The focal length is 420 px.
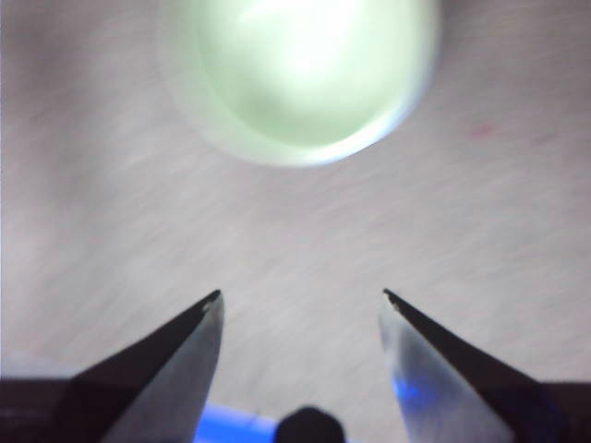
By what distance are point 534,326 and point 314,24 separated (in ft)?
0.823

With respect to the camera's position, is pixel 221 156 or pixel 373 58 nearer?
pixel 373 58

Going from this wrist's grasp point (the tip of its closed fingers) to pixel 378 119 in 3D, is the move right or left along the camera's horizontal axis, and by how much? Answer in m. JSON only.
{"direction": "right", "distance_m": 0.043}

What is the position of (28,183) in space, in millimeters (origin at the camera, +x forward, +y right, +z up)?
(391, -257, 35)

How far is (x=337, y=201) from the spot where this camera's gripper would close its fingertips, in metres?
0.182

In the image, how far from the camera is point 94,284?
385 millimetres

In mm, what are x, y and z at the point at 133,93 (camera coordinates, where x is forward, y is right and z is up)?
(346, -140, 105)

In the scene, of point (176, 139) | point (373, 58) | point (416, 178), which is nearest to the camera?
point (373, 58)

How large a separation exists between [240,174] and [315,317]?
0.128m

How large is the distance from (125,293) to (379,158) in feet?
0.835

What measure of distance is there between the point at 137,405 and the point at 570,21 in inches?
11.95

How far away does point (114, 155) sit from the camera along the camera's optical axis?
359 mm

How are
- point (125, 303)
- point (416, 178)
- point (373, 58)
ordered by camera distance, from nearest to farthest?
point (373, 58)
point (416, 178)
point (125, 303)

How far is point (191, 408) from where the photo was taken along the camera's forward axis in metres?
0.103

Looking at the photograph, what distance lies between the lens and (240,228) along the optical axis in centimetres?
33.5

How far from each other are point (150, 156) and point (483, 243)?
0.878 ft

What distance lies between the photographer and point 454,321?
29.6cm

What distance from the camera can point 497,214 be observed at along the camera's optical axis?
0.916 ft

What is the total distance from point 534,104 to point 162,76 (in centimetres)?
27.2

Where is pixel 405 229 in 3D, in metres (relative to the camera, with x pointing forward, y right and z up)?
(0.298, 0.074, -0.007)

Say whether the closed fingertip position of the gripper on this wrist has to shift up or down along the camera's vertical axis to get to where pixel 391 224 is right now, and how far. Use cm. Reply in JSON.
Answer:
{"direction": "up", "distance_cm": 2.3}

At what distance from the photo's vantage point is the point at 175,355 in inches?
3.56

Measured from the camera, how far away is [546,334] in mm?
280

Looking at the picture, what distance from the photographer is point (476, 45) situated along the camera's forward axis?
269mm

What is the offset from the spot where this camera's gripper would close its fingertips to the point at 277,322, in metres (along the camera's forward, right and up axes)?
(0.203, -0.020, -0.057)

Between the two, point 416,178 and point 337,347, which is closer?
point 416,178

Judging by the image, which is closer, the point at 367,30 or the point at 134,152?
the point at 367,30
